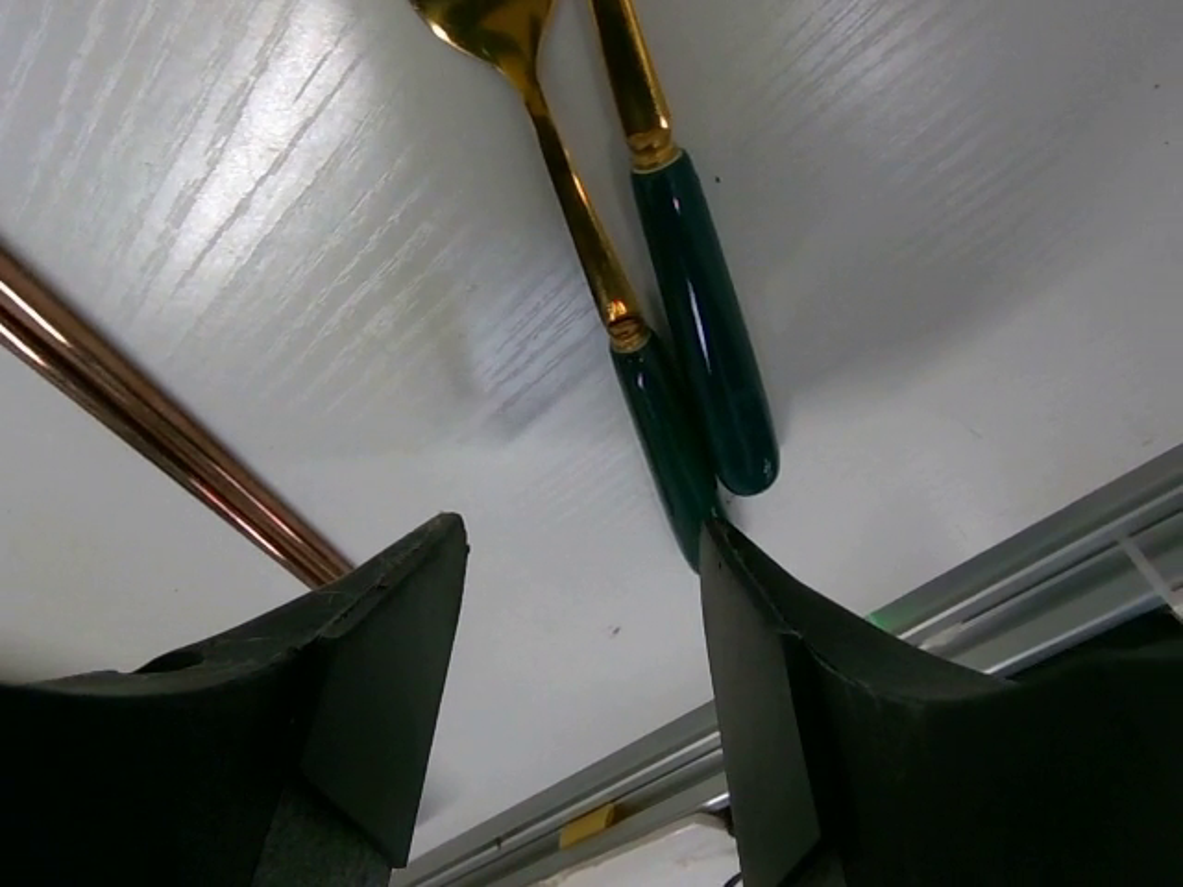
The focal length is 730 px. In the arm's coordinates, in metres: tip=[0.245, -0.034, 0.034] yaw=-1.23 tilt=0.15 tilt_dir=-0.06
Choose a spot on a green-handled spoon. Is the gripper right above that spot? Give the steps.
Green-handled spoon: pixel (708, 331)
Spot straight below the gripper: (576, 444)
Gap right in the image ≈ 0.026 m
Gap up in the image ≈ 0.037 m
Image right, in the arm's axes = (cos(yaw), sin(yaw)) = (cos(-1.23), sin(-1.23)) = (0.334, -0.942)
Image up, in the arm's axes = (-sin(yaw), cos(yaw)) = (0.942, 0.334)
Move = gap right × image right + gap up × image up = 0.026 × (0.334, -0.942) + 0.037 × (0.942, 0.334) = (0.044, -0.012) m
New position = tip + move = (0.245, -0.034) + (0.044, -0.012) = (0.289, -0.046) m
Distance to move = √(0.044² + (-0.012)²) = 0.046 m
Lined up (within 0.02 m)? 0.046 ≥ 0.02, so no
